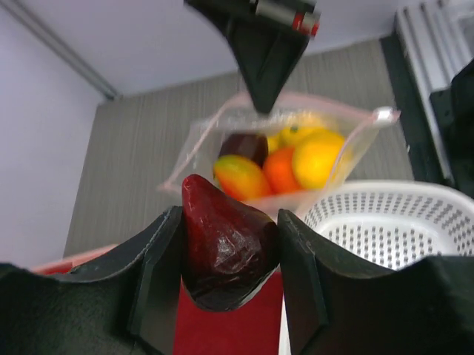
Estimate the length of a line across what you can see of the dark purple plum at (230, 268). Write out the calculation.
Real span ≈ 4.9 cm
Opposite edges: (230, 197), (230, 310)
Span in the image = 310 - 197 = 113 px
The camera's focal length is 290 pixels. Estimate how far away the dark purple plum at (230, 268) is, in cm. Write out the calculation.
Depth = focal length × real span / span in the image = 290 × 4.9 / 113 = 12.6 cm
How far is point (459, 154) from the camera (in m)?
0.443
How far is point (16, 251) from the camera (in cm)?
54.4
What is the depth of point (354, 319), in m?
0.057
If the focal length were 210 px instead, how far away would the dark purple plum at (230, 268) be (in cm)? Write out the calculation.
Depth = focal length × real span / span in the image = 210 × 4.9 / 113 = 9.1 cm
